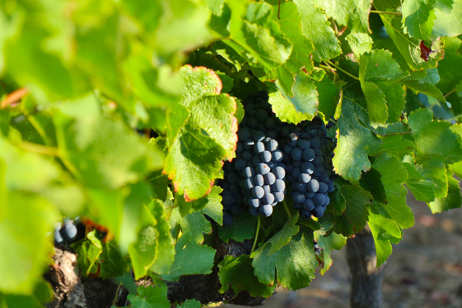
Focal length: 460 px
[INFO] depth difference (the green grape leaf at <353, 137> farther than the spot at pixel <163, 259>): 13.2 centimeters
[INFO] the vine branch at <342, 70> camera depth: 57.1 centimeters
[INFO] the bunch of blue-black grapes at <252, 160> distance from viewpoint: 56.3 centimeters
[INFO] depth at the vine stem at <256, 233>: 60.1 centimeters
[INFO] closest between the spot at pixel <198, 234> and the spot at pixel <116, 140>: the spot at pixel <116, 140>
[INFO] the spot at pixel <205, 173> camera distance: 45.4 centimeters
